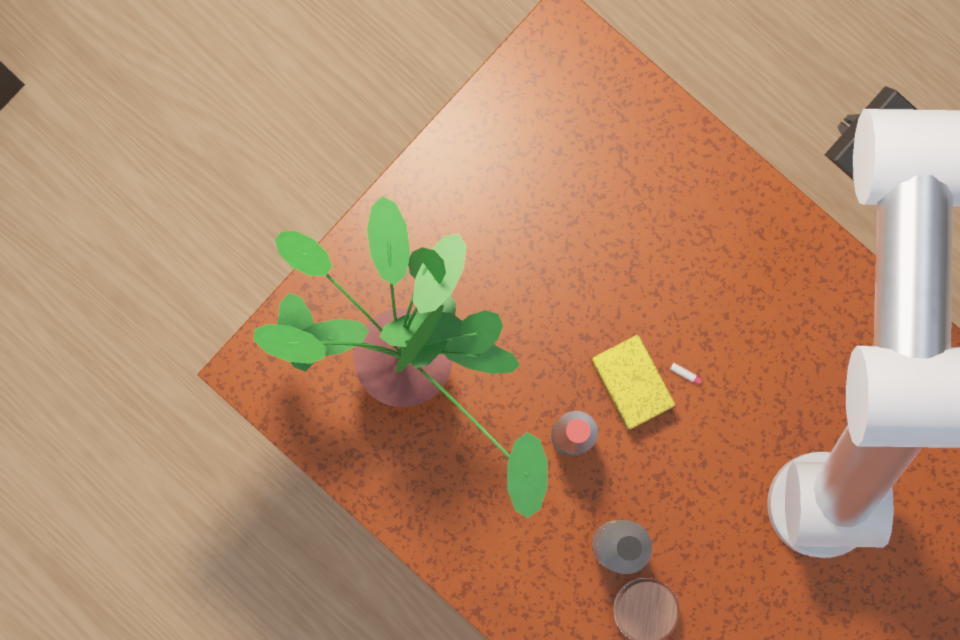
z offset the point at (856,108) from the can @ (646,610) ... 74cm
the battery @ (686,374) z distance from camera ... 226cm
est. distance the battery @ (686,374) to the bottle @ (574,433) ... 22cm
the sponge @ (632,382) depth from viewpoint ... 223cm
the can @ (646,610) distance from the sponge @ (632,382) ... 30cm
nearer of the bottle @ (574,433) and the point at (823,173) ... The bottle @ (574,433)
